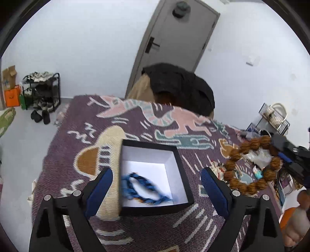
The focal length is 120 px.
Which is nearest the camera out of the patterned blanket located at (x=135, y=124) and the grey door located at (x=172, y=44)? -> the patterned blanket
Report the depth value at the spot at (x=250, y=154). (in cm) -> approximately 38.9 centimetres
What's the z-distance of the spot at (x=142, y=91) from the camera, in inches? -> approximately 22.1 inches
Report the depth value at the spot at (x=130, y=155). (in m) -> approximately 0.222 metres
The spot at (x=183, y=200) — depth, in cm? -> approximately 16.4 centimetres
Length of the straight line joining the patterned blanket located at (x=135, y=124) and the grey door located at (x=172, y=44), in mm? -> approximately 1479 millimetres
